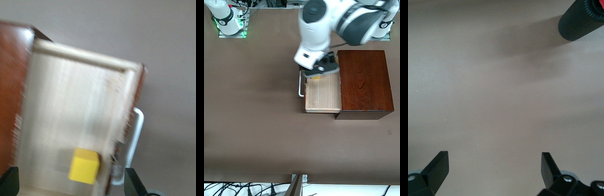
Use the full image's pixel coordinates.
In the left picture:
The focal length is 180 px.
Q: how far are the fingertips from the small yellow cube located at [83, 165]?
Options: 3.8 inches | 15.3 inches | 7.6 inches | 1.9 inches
7.6 inches
